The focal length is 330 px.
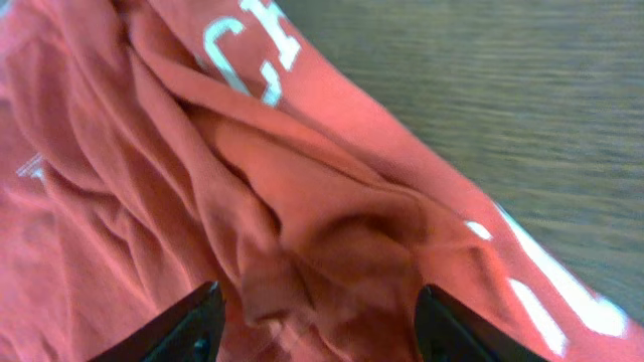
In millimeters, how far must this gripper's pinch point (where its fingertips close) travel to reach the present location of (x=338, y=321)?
10

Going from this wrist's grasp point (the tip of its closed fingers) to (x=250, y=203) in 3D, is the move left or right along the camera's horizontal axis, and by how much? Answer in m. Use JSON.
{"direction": "left", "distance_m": 0.022}

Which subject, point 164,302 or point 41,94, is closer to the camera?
point 164,302

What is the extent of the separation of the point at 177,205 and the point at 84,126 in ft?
0.178

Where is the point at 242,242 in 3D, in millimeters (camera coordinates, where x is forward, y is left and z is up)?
(105, 25, -20)

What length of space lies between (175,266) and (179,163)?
37 millimetres

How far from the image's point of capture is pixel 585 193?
11.4cm

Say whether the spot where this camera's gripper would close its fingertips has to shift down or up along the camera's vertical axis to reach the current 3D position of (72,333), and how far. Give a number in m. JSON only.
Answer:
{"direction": "down", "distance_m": 0.025}

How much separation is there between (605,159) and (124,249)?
0.179 meters

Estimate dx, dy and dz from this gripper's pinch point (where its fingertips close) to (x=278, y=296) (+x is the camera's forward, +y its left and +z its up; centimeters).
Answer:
(0.6, 1.2, -0.1)

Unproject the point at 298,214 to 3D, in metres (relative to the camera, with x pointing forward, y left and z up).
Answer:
(0.098, 0.006, -0.010)

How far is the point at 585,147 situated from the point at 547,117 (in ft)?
0.053

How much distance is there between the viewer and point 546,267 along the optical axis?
0.092 meters

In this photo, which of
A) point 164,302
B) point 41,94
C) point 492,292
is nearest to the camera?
point 492,292

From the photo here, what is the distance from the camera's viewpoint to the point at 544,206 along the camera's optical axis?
116 millimetres

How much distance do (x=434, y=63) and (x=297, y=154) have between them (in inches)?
2.92

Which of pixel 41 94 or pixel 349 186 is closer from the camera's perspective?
pixel 349 186

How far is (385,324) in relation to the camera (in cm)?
9.7

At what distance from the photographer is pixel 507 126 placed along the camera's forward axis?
0.123m

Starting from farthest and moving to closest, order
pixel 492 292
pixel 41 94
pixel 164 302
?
pixel 41 94 → pixel 164 302 → pixel 492 292

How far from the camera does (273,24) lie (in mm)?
117

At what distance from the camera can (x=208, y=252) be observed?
0.372 ft

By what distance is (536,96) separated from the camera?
0.123m

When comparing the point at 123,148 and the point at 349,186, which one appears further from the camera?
the point at 123,148

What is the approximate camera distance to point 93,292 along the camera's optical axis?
12.7 centimetres

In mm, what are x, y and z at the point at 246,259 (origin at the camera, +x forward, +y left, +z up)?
(104, 23, -25)

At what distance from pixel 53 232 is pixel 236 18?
0.122 meters
